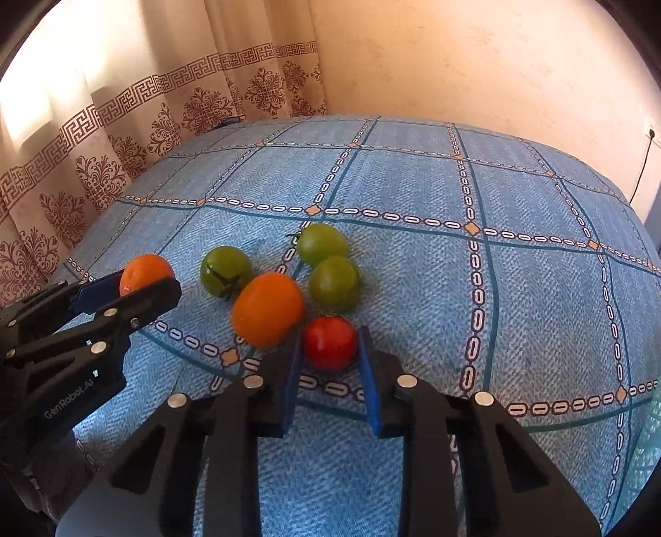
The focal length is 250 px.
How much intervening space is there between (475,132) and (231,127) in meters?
0.447

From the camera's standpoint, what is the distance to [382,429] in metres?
0.064

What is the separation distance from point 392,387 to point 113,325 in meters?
0.113

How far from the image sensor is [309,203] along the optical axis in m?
0.209

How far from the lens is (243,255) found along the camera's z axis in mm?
151

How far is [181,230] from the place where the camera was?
8.19 inches

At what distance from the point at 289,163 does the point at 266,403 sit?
0.809ft

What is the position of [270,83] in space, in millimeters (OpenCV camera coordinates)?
(-156, -507, 537)

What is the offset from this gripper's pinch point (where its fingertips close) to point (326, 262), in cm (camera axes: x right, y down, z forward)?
(-0.2, -4.1, 0.6)

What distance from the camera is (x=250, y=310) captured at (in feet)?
0.391

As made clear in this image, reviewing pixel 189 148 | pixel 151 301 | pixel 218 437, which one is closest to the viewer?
pixel 218 437

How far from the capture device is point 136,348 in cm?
13.6

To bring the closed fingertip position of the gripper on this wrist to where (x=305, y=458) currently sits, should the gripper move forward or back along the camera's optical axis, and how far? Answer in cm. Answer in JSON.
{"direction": "back", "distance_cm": 3.7}

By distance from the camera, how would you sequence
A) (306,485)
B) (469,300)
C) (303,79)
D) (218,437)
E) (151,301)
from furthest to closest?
(303,79)
(469,300)
(151,301)
(306,485)
(218,437)

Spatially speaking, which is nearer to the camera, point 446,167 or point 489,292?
point 489,292

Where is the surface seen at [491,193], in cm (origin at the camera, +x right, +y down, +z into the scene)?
(14.8, -7.1, 18.8)

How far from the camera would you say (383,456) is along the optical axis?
0.089 meters

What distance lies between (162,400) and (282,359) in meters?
0.095

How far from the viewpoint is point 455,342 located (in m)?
0.117

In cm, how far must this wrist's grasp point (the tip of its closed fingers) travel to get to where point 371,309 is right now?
2.9

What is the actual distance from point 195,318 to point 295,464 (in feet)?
0.359

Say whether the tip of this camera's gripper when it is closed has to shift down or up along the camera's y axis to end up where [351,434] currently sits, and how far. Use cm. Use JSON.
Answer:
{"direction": "down", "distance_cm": 3.8}

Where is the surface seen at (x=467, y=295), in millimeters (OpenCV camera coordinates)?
(81, 14, 132)

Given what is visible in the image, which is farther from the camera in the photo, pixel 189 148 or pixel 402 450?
pixel 189 148

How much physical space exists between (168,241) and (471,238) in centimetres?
25.4

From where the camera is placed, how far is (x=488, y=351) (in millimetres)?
109

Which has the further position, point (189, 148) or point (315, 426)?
point (189, 148)
